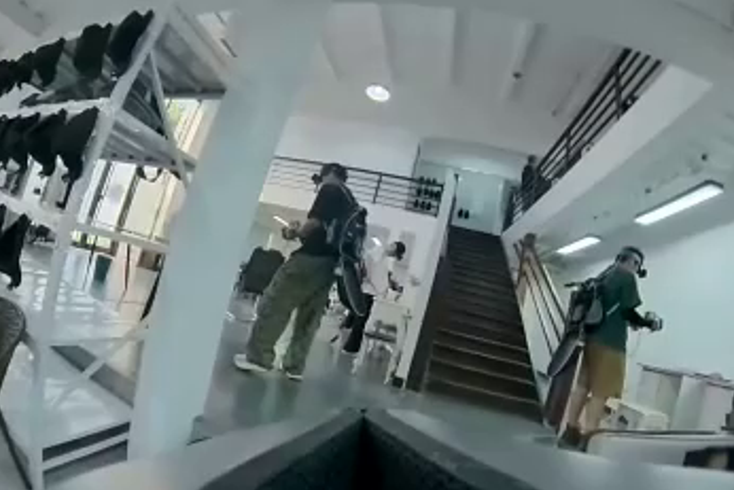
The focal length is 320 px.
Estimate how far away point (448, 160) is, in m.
7.516
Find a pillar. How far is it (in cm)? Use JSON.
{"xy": [208, 249], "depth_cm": 121.5}
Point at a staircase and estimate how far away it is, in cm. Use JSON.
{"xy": [480, 321], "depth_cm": 387.6}
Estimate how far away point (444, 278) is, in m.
2.930
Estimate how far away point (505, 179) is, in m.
7.201
